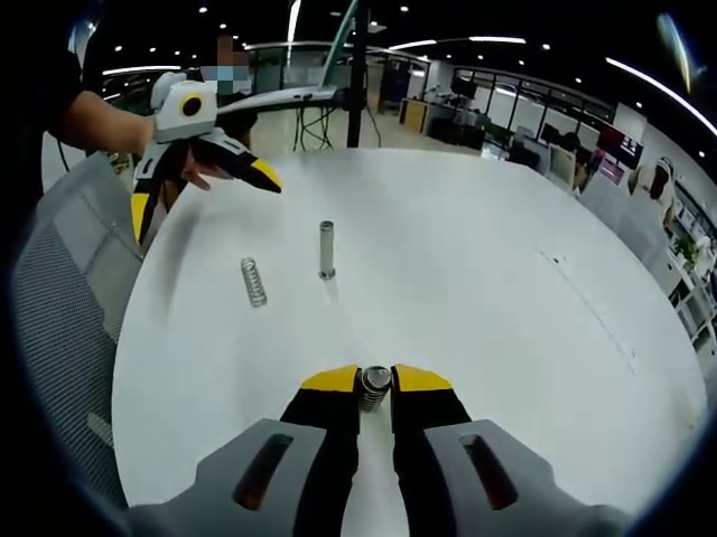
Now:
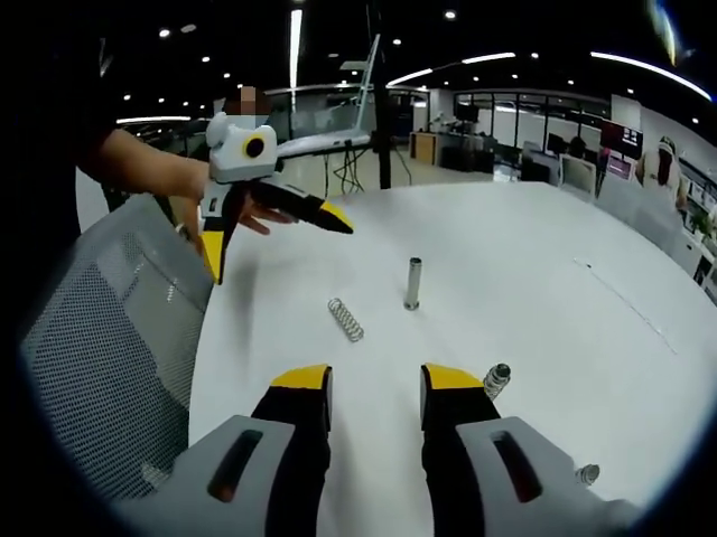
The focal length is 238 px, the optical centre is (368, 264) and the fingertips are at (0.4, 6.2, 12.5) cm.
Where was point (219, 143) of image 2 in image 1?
[161, 103]
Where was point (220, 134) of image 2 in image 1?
[163, 95]
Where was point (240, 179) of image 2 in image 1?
[178, 138]
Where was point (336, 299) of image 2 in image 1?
[249, 259]
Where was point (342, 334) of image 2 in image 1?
[247, 298]
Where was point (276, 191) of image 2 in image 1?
[213, 148]
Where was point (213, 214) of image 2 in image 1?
[145, 175]
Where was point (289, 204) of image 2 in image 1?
[224, 160]
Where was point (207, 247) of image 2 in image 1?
[133, 210]
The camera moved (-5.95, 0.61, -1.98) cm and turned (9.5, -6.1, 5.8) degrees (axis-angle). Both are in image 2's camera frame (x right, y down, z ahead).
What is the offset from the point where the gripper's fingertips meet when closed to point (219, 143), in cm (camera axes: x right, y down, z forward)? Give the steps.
Match in image 1: (161, 103)
Lens distortion: too large to triangulate
Estimated depth ≈ 19.4 cm
Right of the camera ≈ -16.0 cm
Down from the camera ≈ -13.0 cm
Offset = (right, down, depth) - fingertips = (-16.0, -13.0, 19.4) - (0.4, 6.2, 12.5) = (-16.4, -19.2, 6.9) cm
Is that point where the fingertips would close? no
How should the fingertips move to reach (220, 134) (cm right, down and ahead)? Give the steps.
Match in image 1: (163, 95)
Lens distortion: too large to triangulate
Estimated depth ≈ 18.9 cm
Right of the camera ≈ -15.8 cm
Down from the camera ≈ -13.8 cm
Offset = (right, down, depth) - fingertips = (-15.8, -13.8, 18.9) - (0.4, 6.2, 12.5) = (-16.2, -20.0, 6.4) cm
Is that point where the fingertips would close? no
